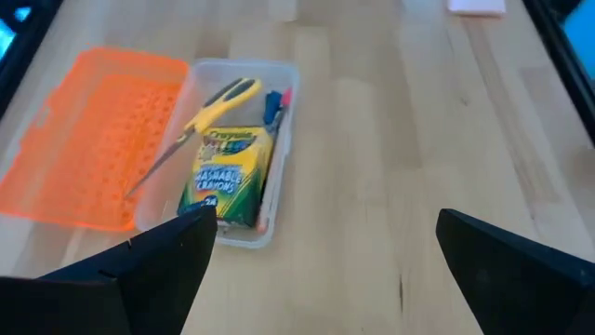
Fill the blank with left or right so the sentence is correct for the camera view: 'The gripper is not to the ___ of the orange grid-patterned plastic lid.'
left

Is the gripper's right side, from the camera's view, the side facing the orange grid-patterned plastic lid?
no

